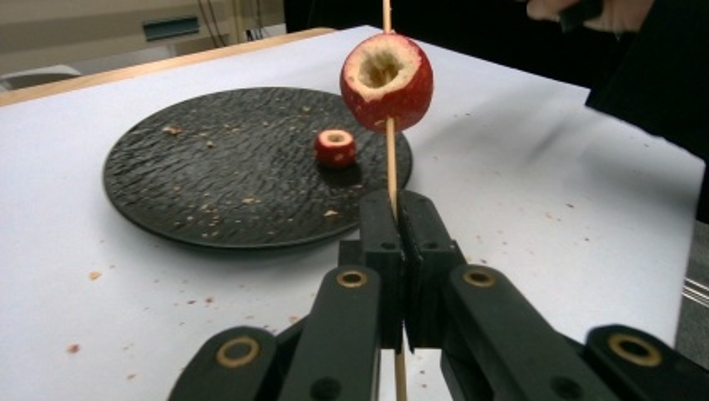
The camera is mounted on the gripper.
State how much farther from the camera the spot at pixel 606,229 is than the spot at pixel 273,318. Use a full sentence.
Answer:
In this image, the spot at pixel 606,229 is behind the spot at pixel 273,318 by roughly 2.7 inches.
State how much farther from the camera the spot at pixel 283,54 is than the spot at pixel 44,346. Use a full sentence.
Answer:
In this image, the spot at pixel 283,54 is behind the spot at pixel 44,346 by roughly 12.9 inches.
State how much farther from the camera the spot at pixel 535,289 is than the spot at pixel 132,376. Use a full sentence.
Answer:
In this image, the spot at pixel 535,289 is behind the spot at pixel 132,376 by roughly 2.0 inches.
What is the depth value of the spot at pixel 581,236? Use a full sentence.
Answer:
From where the picture was taken, the spot at pixel 581,236 is about 9.5 inches away.
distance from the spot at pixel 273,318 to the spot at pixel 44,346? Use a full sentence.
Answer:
In the real scene, the spot at pixel 273,318 and the spot at pixel 44,346 are separated by 3.9 inches, point to point.
